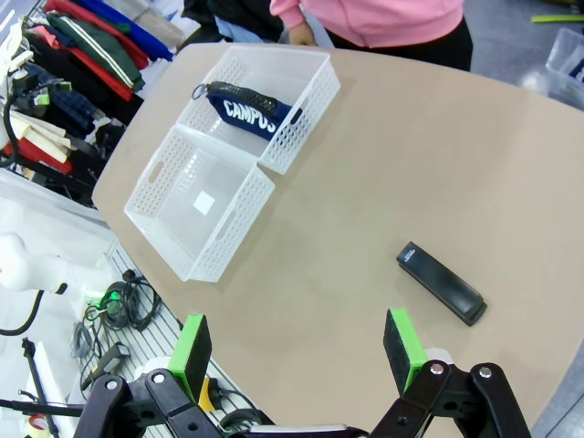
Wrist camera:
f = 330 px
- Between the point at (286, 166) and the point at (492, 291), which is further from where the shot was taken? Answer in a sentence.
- Measured from the camera, the farther of the point at (492, 291) and the point at (286, 166) is the point at (286, 166).
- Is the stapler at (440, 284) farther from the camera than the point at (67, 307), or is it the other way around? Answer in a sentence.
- Between the stapler at (440, 284) and the point at (67, 307), the one lying at greater depth is the point at (67, 307).
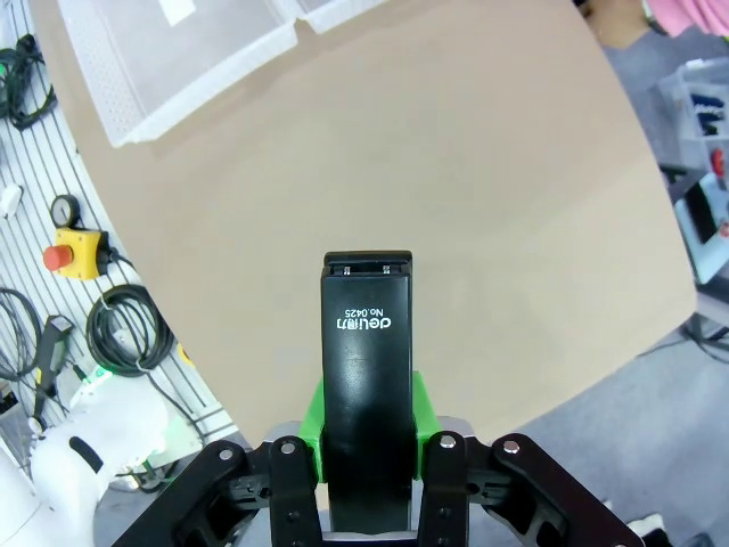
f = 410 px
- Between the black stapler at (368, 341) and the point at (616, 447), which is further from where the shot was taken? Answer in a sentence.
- Measured from the camera, the farther of the point at (616, 447) and the black stapler at (368, 341) is the point at (616, 447).
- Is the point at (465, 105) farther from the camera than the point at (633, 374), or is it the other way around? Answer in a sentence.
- Between the point at (465, 105) and the point at (633, 374), the one lying at greater depth is the point at (633, 374).
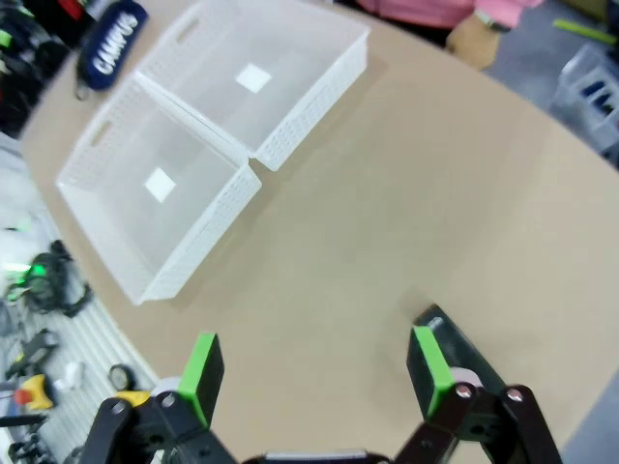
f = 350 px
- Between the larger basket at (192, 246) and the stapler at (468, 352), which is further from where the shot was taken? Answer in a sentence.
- Measured from the camera, the farther of the stapler at (468, 352) and the larger basket at (192, 246) is the larger basket.
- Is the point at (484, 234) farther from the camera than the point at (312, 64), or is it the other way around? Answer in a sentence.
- Between the point at (484, 234) and the point at (312, 64), the one lying at greater depth is the point at (312, 64).
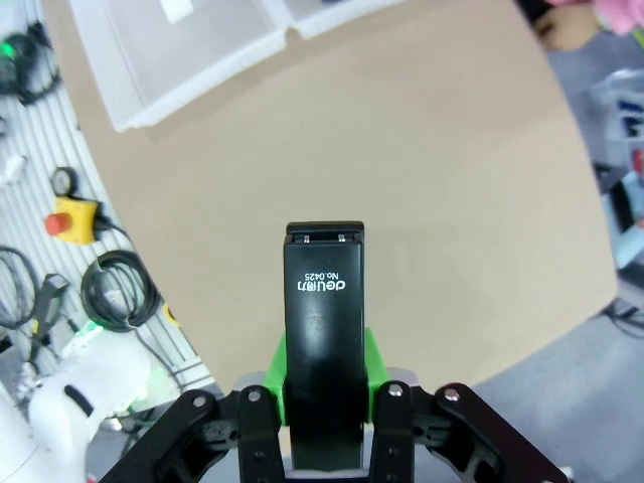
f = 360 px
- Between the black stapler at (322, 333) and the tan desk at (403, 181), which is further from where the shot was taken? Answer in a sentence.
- Measured from the camera, the farther of the tan desk at (403, 181) and the black stapler at (322, 333) is the tan desk.
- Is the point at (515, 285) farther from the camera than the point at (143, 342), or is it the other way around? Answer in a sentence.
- Between the point at (515, 285) and the point at (143, 342), the one lying at greater depth is the point at (143, 342).
